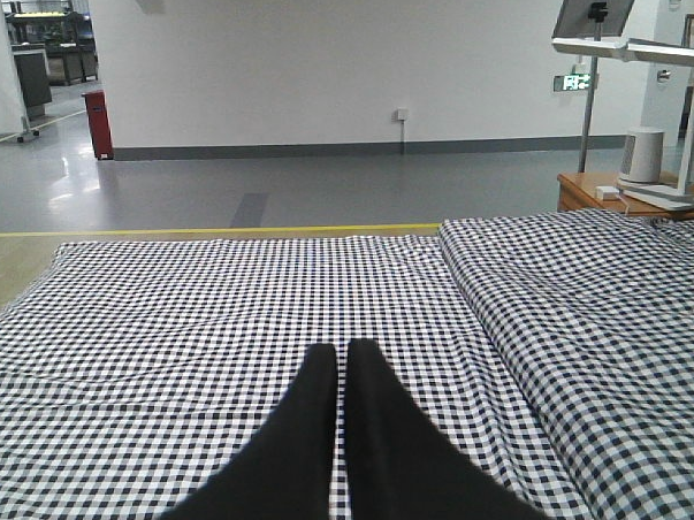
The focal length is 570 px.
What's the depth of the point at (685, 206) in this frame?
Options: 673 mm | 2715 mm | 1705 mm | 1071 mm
1705 mm
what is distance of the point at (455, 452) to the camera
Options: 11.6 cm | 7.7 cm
7.7 cm
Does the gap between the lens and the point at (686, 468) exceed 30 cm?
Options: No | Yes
Yes
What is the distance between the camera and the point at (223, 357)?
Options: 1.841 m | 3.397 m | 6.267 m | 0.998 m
0.998 m
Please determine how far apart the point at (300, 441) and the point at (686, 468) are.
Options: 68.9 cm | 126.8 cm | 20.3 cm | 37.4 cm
68.9 cm
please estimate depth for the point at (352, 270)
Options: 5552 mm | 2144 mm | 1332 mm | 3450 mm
1332 mm
